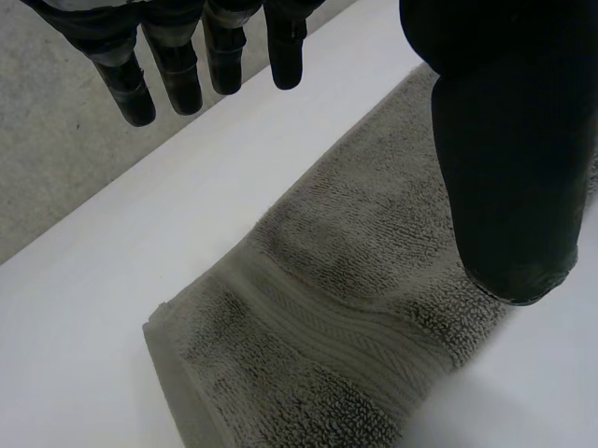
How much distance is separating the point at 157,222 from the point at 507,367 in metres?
0.375

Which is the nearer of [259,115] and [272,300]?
[272,300]

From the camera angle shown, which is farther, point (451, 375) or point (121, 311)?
point (121, 311)

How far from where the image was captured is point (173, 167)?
542 mm

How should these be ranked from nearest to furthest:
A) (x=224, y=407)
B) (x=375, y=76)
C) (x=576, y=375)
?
1. (x=576, y=375)
2. (x=224, y=407)
3. (x=375, y=76)

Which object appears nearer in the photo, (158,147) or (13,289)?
(13,289)

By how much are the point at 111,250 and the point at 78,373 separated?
0.564 feet

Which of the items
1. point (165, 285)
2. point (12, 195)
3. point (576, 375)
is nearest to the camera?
point (576, 375)

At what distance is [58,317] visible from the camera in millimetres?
368

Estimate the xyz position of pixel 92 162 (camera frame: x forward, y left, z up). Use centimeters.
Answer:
(61.2, 34.8, 10.8)

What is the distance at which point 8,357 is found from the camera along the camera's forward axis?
354mm

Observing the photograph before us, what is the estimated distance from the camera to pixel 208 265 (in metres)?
0.315

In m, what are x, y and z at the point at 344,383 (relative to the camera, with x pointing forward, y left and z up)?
(0.190, -0.023, -0.081)

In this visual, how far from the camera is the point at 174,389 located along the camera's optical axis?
0.233 meters

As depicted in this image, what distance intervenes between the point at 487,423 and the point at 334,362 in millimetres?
77

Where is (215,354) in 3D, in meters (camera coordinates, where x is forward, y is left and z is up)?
(0.238, 0.055, -0.083)

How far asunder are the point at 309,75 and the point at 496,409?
1.716ft

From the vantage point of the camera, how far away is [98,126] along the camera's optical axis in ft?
1.969

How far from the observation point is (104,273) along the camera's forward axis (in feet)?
1.285

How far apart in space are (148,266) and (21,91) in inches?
15.39

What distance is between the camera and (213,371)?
228mm

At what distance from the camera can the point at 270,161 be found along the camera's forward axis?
412 mm

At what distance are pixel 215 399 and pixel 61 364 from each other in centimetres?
18.0
